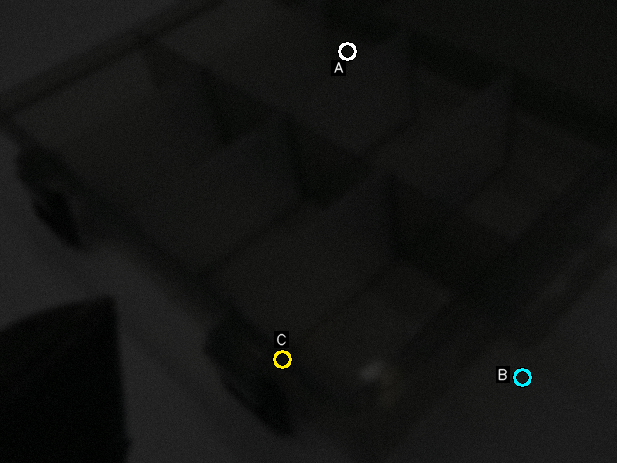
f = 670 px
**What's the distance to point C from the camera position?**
17.0 centimetres

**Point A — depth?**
30.0 centimetres

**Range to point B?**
19.3 centimetres

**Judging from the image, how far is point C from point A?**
17.3 centimetres

